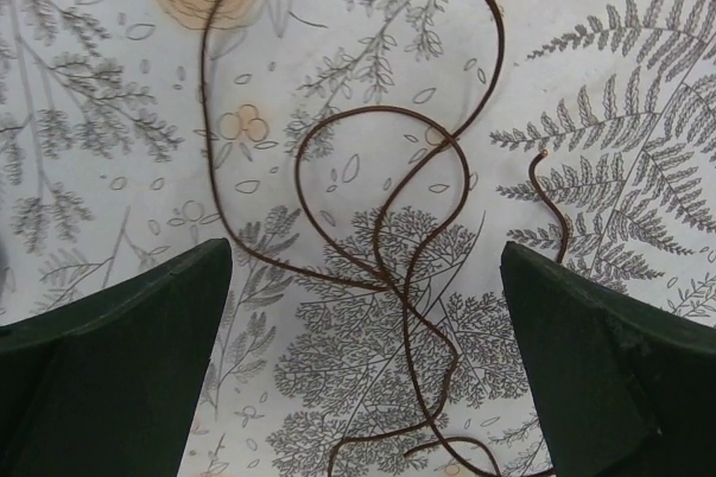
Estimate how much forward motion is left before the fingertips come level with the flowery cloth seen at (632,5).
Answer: 5.7 cm
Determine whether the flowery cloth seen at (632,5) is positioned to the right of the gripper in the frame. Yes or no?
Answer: yes
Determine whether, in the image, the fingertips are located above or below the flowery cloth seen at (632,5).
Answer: below
